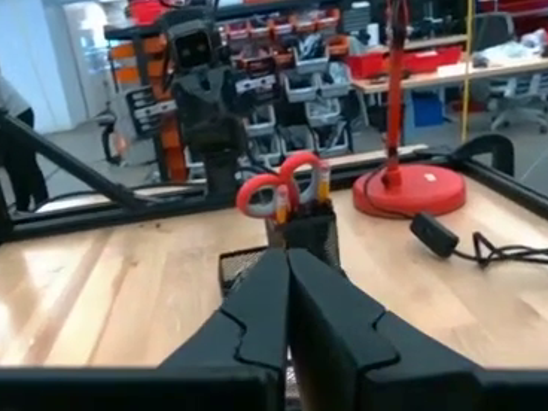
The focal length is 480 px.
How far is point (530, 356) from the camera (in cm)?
34.8
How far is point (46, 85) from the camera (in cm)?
503.2
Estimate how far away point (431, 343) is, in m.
0.063
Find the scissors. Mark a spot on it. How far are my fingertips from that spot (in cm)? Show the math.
Where the fingertips would meet: at (283, 270), depth ≈ 10.9 cm
Scissors: at (291, 198), depth ≈ 36.3 cm
Ahead = object depth - fingertip depth = 36.3 - 10.9 = 25.4 cm
Right of the fingertips ≈ 3.1 cm
Down from the fingertips ≈ -1.0 cm
Total distance = √(ahead² + right² + down²) = √(25.4² + 3.1² + (-1.0)²) = 25.6 cm
